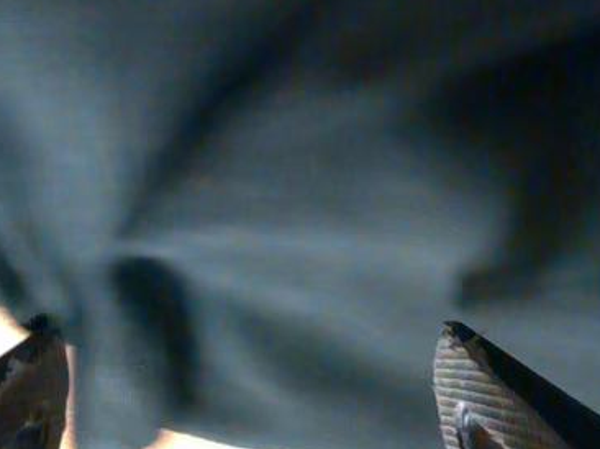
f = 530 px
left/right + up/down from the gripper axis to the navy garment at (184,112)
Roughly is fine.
2cm left; 3cm up.

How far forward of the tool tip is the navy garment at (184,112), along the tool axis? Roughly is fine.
5cm.

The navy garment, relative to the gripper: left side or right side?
Left.

